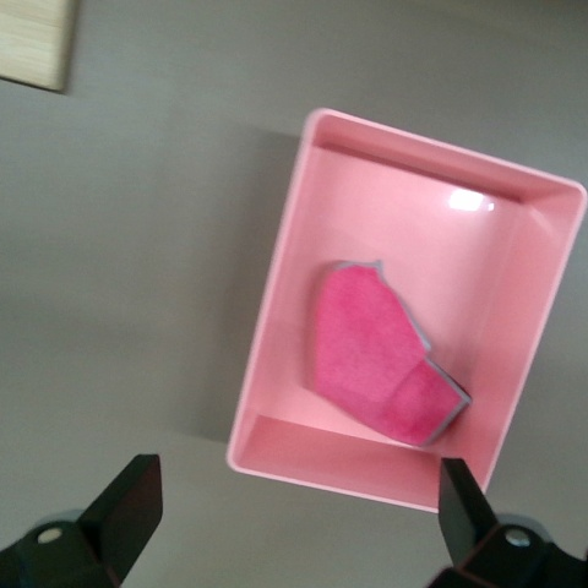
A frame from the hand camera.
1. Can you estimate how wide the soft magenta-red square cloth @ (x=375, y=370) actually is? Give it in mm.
Something like 122 millimetres.
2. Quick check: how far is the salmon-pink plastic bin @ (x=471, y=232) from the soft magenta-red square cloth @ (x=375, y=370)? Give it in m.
Straight line: 0.178 metres.
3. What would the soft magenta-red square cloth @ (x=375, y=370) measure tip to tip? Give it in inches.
It measures roughly 8.4 inches.
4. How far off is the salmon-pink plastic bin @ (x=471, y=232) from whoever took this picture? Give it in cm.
About 49.9 centimetres from the camera.
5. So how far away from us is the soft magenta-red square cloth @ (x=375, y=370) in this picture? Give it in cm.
Roughly 50.8 centimetres.
